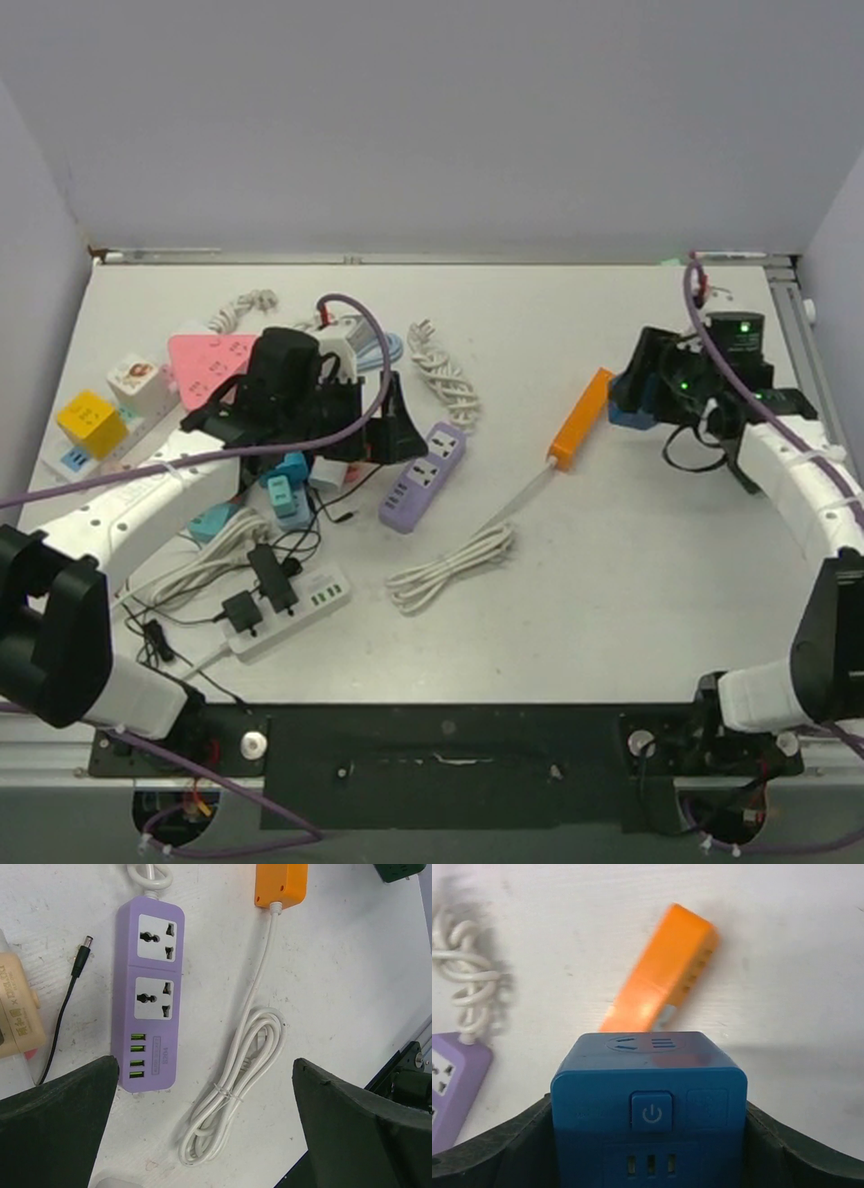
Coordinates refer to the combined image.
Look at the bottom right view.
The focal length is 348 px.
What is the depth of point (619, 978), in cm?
29.5
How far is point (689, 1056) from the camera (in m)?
0.110
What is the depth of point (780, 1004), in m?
0.256
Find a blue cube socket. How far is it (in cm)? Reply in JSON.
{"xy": [648, 1127], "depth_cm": 9.9}
